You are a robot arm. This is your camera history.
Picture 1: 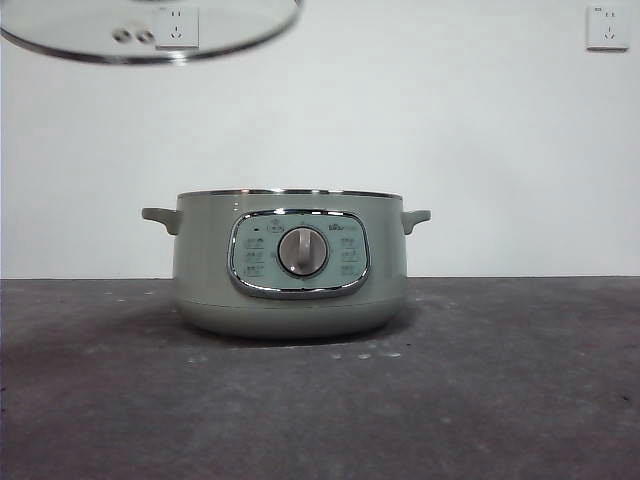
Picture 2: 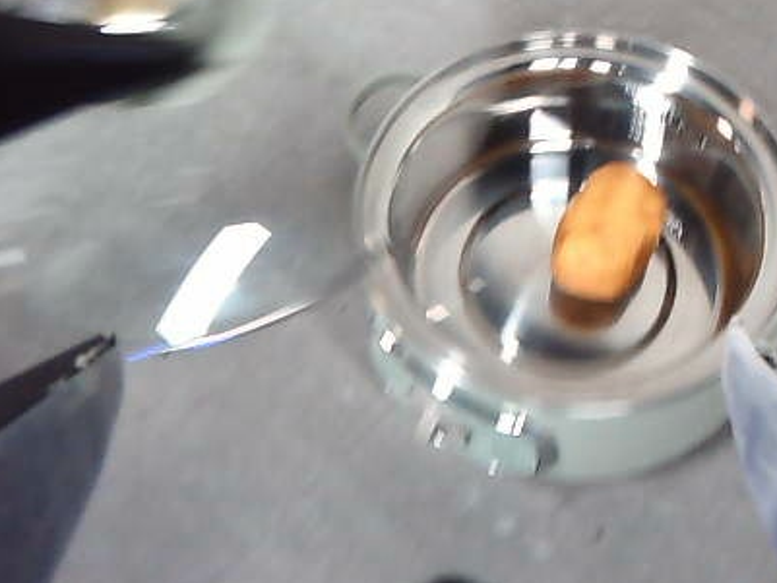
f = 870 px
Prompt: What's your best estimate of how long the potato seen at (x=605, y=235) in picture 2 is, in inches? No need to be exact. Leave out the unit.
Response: 3

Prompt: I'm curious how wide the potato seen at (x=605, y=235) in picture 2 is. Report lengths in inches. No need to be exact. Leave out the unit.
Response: 2

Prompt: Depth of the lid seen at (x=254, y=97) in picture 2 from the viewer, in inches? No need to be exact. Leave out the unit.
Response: 27

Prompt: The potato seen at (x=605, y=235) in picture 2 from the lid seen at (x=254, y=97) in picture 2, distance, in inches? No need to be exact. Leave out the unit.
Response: 13

